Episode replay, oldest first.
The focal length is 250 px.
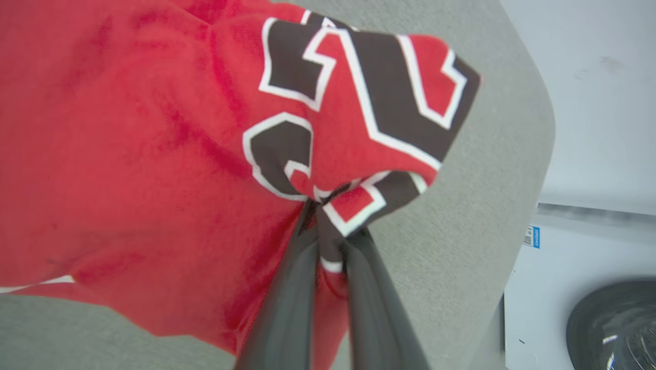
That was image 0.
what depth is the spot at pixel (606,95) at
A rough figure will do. 452 mm
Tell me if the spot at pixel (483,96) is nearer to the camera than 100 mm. no
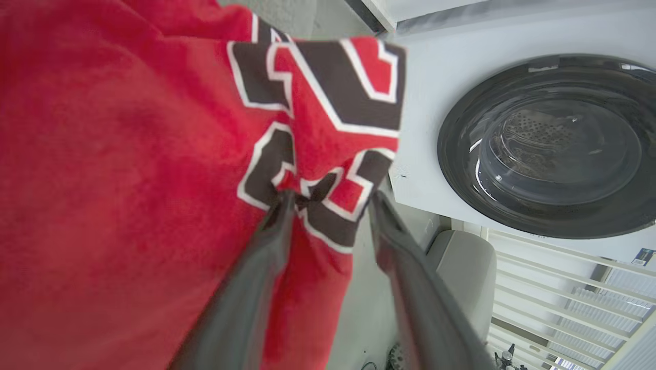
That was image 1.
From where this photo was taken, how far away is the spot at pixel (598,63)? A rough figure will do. 366 mm
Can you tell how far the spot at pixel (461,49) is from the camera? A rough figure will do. 484 mm
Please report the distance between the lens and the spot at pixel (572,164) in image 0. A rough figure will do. 634 mm
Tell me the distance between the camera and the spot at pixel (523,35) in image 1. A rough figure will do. 418 mm
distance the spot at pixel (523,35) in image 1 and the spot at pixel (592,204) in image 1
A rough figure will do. 413 mm
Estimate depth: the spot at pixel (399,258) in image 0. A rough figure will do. 204 mm
